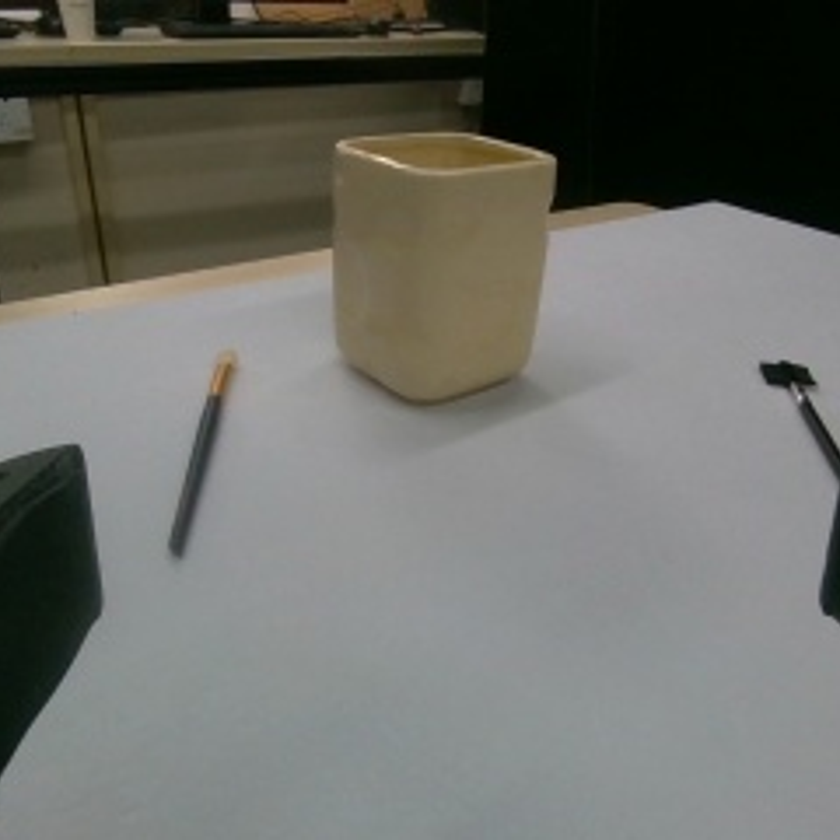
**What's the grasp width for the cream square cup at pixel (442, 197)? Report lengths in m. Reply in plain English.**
I'd say 0.099 meters.

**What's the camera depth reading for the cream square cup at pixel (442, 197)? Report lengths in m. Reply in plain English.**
0.308 meters from the camera.

